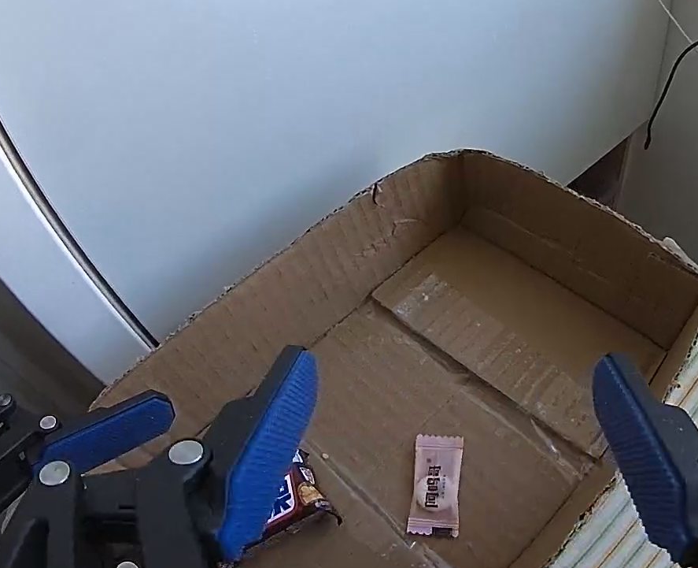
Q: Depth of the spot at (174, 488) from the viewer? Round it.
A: Roughly 7 centimetres.
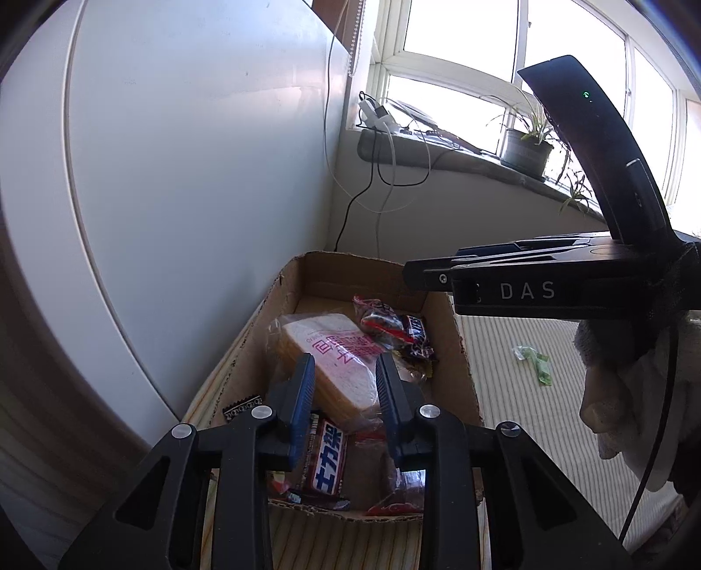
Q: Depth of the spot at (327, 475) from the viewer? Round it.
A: Roughly 15 centimetres.
